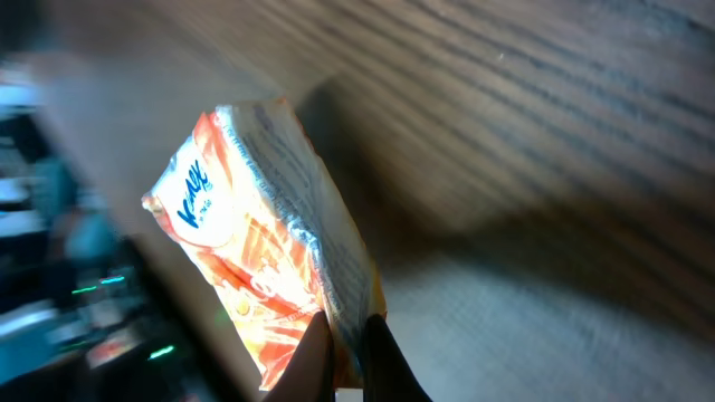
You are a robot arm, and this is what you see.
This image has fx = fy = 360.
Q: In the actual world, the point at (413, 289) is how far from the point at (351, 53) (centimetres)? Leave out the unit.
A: 7.5
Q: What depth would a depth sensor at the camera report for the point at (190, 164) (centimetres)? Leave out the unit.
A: 9.8
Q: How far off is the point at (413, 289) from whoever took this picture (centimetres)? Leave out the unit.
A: 11.8
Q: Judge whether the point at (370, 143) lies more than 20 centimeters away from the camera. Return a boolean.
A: False
